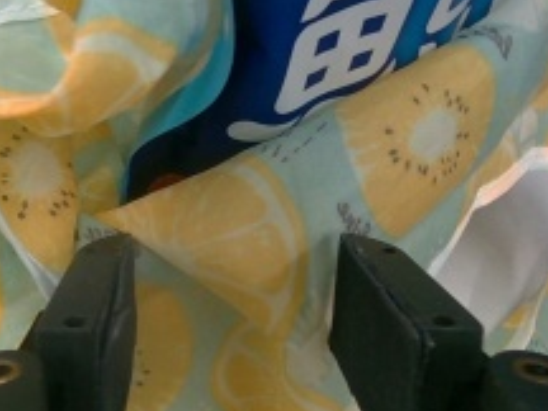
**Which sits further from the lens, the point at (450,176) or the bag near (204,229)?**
The point at (450,176)

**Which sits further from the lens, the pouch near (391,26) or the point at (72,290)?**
The pouch near (391,26)

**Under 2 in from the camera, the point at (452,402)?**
No

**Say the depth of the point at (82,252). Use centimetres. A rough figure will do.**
9 cm

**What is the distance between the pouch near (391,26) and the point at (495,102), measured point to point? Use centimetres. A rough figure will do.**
3 cm

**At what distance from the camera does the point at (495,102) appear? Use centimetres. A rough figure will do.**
13 cm

